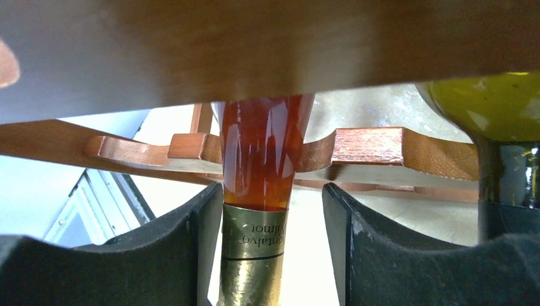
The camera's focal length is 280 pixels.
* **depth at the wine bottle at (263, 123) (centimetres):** 11.5
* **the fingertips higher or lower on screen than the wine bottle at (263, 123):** lower
